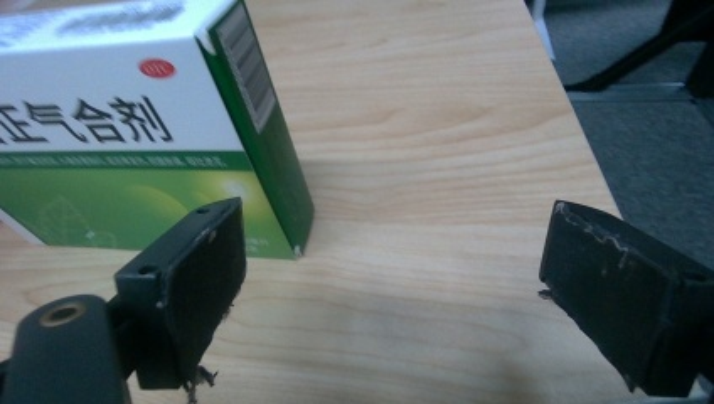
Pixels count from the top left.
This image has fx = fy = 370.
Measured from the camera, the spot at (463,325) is 12.3 centimetres away.
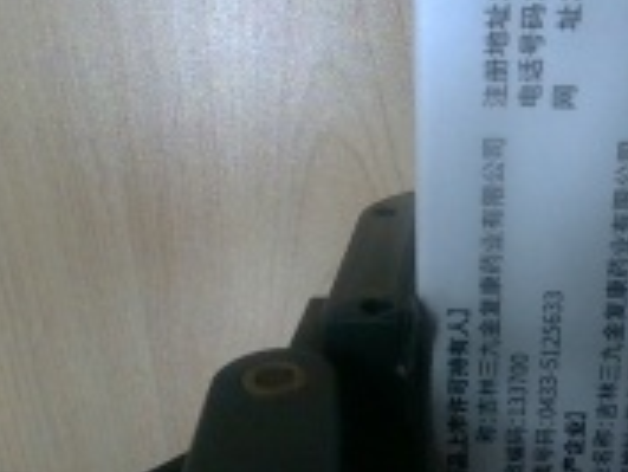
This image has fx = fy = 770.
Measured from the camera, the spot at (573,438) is 6.5 centimetres away.
